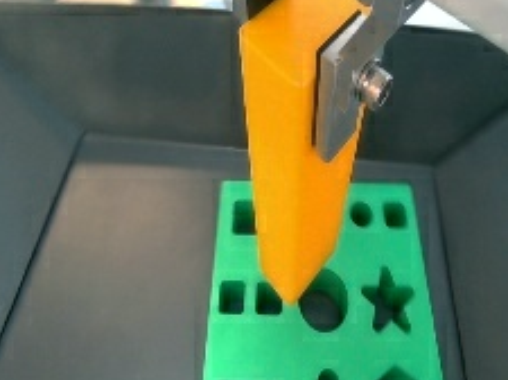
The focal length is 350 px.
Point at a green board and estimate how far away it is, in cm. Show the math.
Pixel: (348, 374)
Endpoints: (208, 325), (432, 325)
Apparent size = 432 - 208 = 224 px
Physical size ≈ 22.5 cm
Distance = focal length · physical size / apparent size = 350 · 22.5 / 224 = 35.2 cm
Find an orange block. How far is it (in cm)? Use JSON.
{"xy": [299, 197], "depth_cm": 15.5}
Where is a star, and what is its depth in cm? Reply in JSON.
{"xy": [389, 299], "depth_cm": 38.8}
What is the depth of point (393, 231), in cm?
39.7
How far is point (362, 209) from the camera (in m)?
0.421
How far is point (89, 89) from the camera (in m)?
0.482
